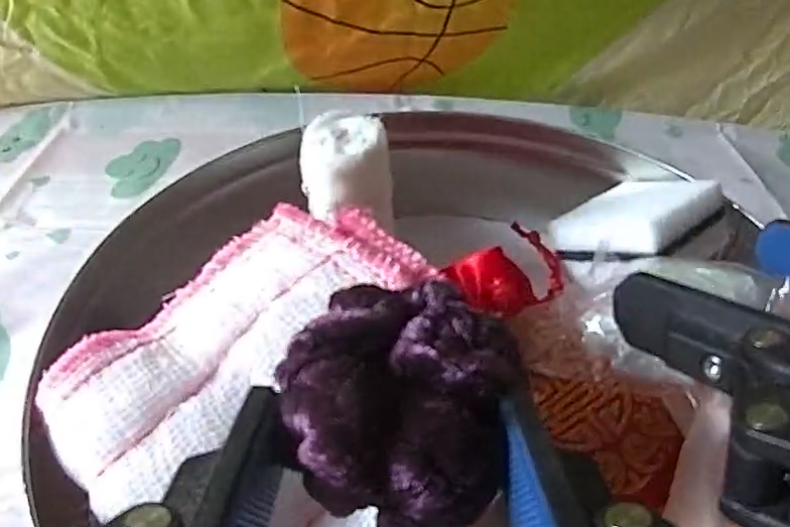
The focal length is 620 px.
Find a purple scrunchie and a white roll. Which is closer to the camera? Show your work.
Purple scrunchie: pixel (395, 384), depth ≈ 11.4 cm
White roll: pixel (345, 161), depth ≈ 21.1 cm
Comparison: 11.4 < 21.1
Closer to the camera: purple scrunchie
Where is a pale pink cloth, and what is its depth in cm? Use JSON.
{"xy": [138, 402], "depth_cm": 14.0}
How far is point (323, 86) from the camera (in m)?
0.41
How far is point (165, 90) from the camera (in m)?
0.41
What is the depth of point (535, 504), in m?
0.09
